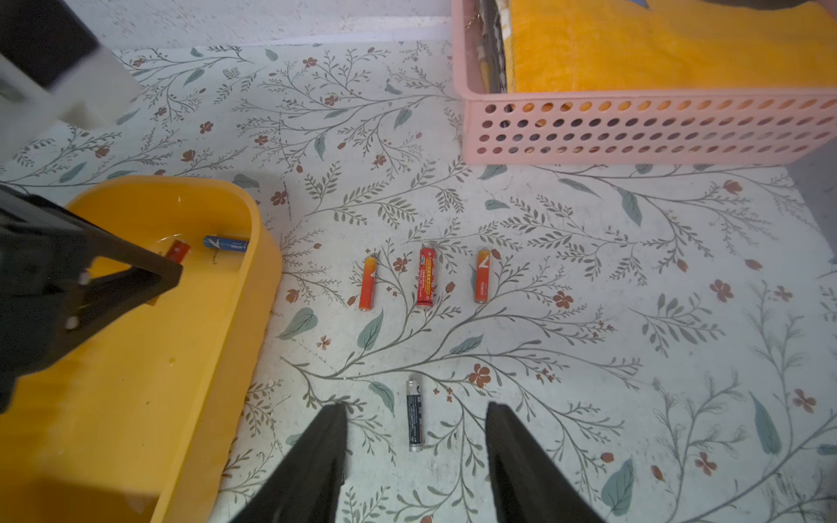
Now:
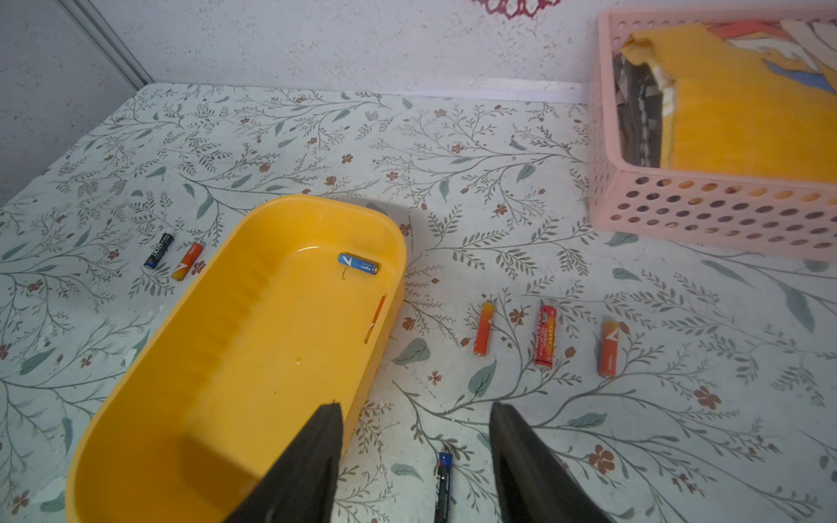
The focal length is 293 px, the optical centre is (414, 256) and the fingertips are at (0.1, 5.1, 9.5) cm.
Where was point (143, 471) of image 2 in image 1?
out of view
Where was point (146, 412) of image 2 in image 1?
out of view
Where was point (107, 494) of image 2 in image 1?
out of view
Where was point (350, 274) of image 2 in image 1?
[221, 256]
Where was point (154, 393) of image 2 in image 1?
out of view
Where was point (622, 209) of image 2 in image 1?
[484, 141]
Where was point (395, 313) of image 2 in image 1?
[272, 288]
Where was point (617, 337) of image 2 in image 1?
[489, 263]
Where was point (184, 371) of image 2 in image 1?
[25, 409]
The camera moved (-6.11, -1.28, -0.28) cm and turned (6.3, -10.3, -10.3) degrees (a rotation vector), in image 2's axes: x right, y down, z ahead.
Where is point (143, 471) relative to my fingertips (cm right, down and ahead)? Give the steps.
Match in image 1: out of view, so can't triangulate
Depth ≈ 21.2 cm
Right of the camera ≈ -19.7 cm
Down from the camera ≈ 14.6 cm
From the fingertips = (right, down, depth) - fingertips = (-19.7, 14.6, 21.2) - (0.1, 5.1, 9.5) = (-19.8, 9.5, 11.7) cm
If I closed now, would that point be between the fingertips? no
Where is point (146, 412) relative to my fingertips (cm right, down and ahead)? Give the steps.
Match in image 1: out of view, so can't triangulate
Depth ≈ 21.9 cm
Right of the camera ≈ -20.1 cm
Down from the camera ≈ 10.9 cm
From the fingertips = (right, down, depth) - fingertips = (-20.1, 10.9, 21.9) - (0.1, 5.1, 9.5) = (-20.2, 5.8, 12.4) cm
If I closed now, would that point be between the fingertips? no
